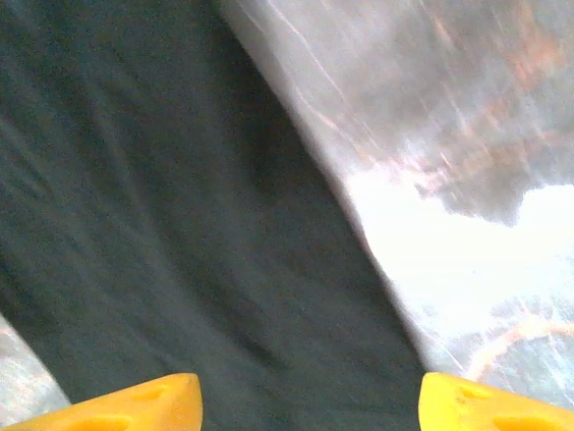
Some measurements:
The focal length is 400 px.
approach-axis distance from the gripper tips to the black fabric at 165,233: 88 mm.
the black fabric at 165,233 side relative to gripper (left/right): Left.
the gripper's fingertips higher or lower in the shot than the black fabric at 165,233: Lower.
